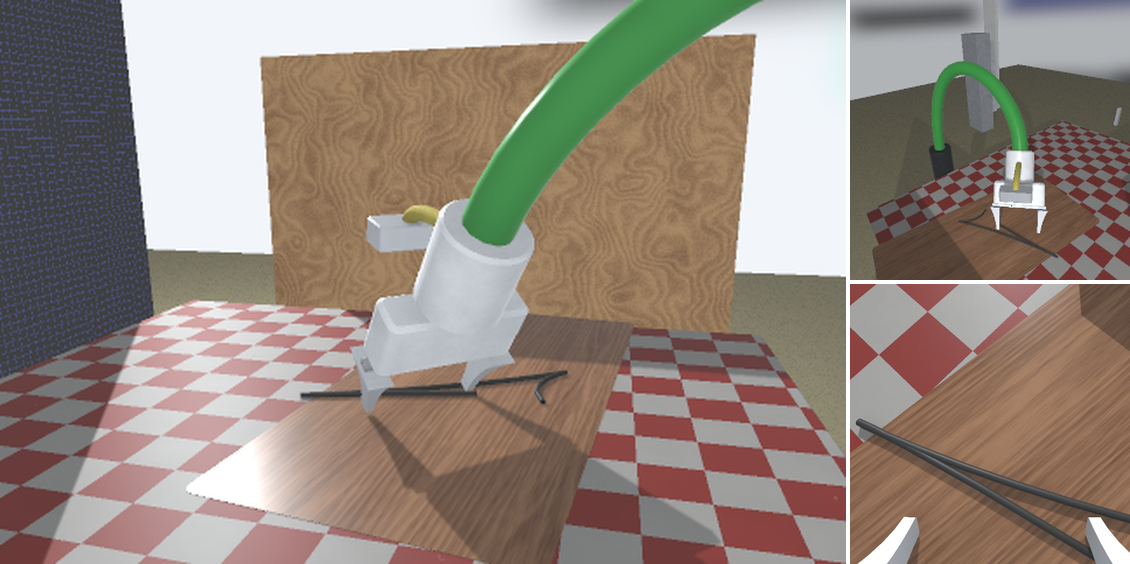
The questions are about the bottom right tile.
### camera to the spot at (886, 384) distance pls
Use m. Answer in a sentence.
In camera coordinates, the spot at (886, 384) has a depth of 0.15 metres.

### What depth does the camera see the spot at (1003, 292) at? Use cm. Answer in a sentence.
From the viewpoint of this photo, the spot at (1003, 292) is 16 centimetres away.

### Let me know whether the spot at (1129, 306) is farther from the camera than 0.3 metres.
No.

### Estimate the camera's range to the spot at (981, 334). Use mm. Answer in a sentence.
The spot at (981, 334) is at a depth of 153 millimetres.

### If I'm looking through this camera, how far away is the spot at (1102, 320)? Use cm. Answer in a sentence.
Along the camera's viewing axis, the spot at (1102, 320) is 15 centimetres out.

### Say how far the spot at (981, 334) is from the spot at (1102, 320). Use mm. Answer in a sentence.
The real-world distance between the spot at (981, 334) and the spot at (1102, 320) is approximately 85 millimetres.

